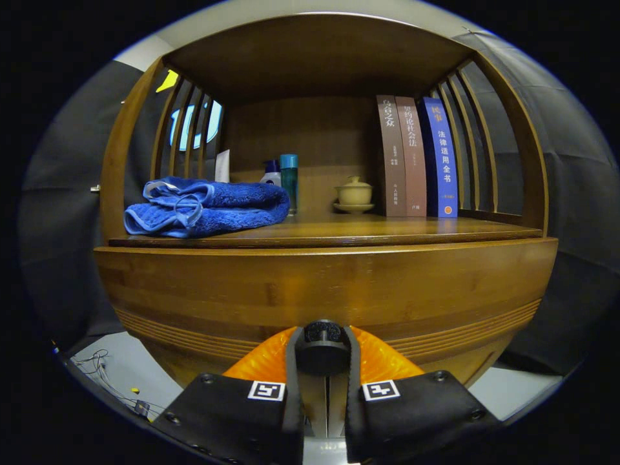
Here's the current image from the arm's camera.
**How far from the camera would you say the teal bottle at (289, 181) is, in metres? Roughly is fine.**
The depth is 0.40 m.

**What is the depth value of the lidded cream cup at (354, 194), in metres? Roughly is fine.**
0.39 m.

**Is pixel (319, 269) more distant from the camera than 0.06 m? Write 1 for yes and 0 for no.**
1

